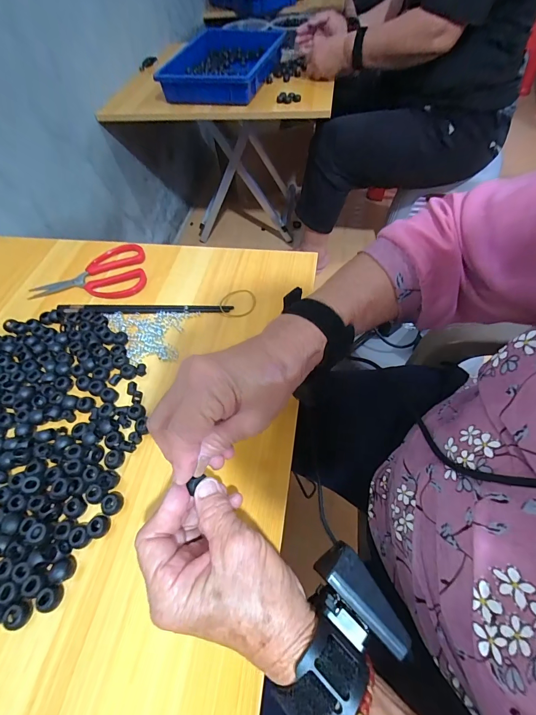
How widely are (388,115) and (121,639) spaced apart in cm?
110.9

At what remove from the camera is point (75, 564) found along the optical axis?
269 mm

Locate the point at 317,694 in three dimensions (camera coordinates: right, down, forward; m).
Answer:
(0.027, 0.182, 0.176)

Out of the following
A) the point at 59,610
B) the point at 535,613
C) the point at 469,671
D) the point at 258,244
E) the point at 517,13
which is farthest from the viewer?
the point at 258,244

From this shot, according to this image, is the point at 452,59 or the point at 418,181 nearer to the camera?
the point at 452,59

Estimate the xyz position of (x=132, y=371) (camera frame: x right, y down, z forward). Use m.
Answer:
(-0.153, 0.016, 0.367)

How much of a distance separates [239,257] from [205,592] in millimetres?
400

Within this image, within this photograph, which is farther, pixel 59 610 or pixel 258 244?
pixel 258 244

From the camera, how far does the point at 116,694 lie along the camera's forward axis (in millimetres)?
229

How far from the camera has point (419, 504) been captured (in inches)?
11.13

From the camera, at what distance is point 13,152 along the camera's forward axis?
2.145 feet

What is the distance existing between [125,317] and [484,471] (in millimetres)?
408

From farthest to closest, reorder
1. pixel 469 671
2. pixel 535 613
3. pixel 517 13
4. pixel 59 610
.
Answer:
pixel 517 13
pixel 59 610
pixel 469 671
pixel 535 613

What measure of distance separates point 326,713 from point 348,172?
3.390ft

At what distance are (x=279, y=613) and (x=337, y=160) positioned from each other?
3.293 feet

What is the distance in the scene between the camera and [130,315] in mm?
423

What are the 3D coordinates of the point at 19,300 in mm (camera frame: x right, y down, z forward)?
(-353, -80, 462)

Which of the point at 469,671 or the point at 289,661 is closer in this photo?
the point at 289,661

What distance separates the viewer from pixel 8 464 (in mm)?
313

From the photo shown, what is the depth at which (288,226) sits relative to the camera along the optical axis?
51.20 inches

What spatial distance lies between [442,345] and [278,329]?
0.249 m

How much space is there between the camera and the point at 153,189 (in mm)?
1186

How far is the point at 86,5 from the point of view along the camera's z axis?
87.2 cm
